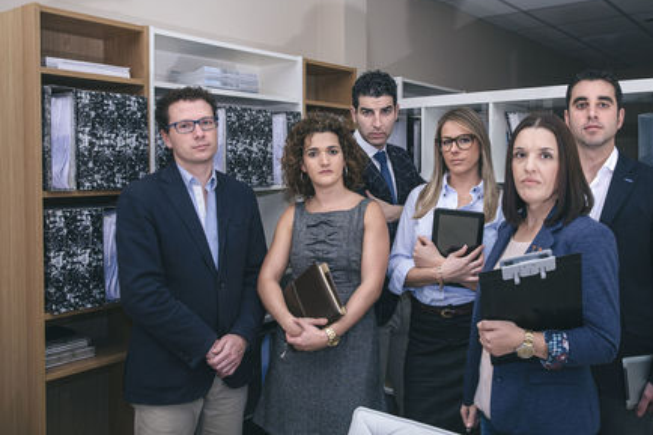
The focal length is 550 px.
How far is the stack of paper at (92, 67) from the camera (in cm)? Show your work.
Edge pixels: (44, 62), (130, 73)
True span ~ 33.5 cm
Span in the image = sqrt((130 - 44)**2 + (73 - 62)**2) = 87 px
Distance = focal length * true span / span in the image = 550 * 33.5 / 87 = 211.8 cm
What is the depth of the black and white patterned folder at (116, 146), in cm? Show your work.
Edge pixels: (112, 92), (112, 190)
True span ~ 37.0 cm
Span in the image = 190 - 92 = 98 px
Distance = focal length * true span / span in the image = 550 * 37.0 / 98 = 207.7 cm
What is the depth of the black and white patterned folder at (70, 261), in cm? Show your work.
Edge pixels: (71, 207), (73, 311)
True span ~ 37.5 cm
Span in the image = sqrt((73 - 71)**2 + (311 - 207)**2) = 104 px
Distance = focal length * true span / span in the image = 550 * 37.5 / 104 = 198.3 cm
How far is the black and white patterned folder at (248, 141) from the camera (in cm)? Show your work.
Edge pixels: (251, 107), (253, 187)
True span ~ 39.0 cm
Span in the image = sqrt((253 - 251)**2 + (187 - 107)**2) = 80 px
Distance = focal length * true span / span in the image = 550 * 39.0 / 80 = 268.1 cm
